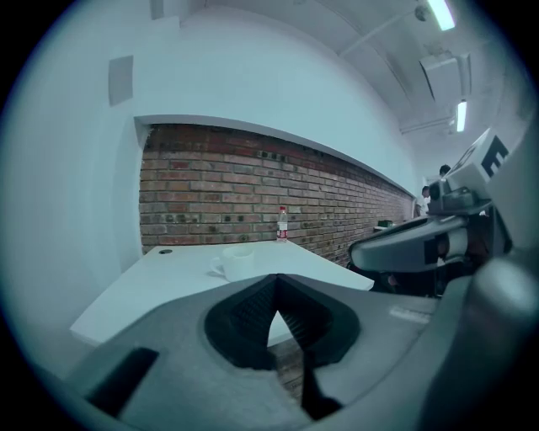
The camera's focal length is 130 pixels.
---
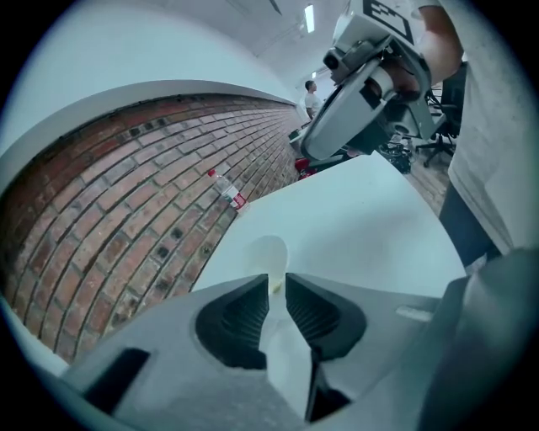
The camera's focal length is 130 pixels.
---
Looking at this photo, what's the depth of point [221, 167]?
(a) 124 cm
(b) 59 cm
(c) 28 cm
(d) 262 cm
(b)
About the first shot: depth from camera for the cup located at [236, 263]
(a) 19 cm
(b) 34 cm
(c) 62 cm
(b)
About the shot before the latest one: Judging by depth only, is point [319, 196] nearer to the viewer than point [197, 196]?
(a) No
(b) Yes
(a)
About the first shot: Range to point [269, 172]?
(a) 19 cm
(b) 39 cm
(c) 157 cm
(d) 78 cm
(d)
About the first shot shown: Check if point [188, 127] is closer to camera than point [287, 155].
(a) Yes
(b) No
(a)
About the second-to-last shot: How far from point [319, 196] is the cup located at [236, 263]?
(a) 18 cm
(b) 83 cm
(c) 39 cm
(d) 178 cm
(b)
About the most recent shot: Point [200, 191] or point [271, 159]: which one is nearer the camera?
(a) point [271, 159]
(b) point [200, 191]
(b)
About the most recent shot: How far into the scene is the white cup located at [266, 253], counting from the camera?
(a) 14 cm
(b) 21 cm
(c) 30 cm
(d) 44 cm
(c)
